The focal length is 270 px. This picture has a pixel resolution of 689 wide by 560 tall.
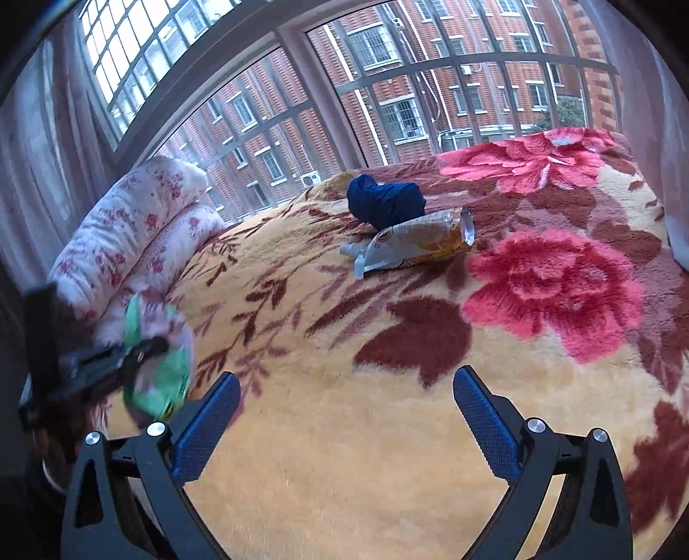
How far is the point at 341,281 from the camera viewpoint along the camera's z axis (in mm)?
317

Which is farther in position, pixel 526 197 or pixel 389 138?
pixel 389 138

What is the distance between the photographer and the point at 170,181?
1.758ft

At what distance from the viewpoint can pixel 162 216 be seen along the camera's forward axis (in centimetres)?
53.3

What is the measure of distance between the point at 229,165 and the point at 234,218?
22.0 cm

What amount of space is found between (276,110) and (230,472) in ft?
2.584

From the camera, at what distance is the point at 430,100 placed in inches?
18.28

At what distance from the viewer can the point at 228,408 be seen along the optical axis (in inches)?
3.79

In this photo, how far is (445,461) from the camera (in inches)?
5.44

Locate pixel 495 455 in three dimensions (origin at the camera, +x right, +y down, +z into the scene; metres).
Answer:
(0.049, 0.051, 0.066)

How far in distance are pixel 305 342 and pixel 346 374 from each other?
68 millimetres

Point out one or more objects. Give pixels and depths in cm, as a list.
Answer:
- wrapper [162, 371]: 20.0 cm

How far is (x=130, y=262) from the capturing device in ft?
1.489

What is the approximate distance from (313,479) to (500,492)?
0.407ft

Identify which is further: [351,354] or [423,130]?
[423,130]

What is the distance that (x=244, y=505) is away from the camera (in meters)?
0.139

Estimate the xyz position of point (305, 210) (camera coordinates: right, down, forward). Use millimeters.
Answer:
(-86, -185, 524)

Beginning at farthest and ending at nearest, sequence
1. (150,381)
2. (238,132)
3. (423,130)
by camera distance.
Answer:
1. (238,132)
2. (423,130)
3. (150,381)
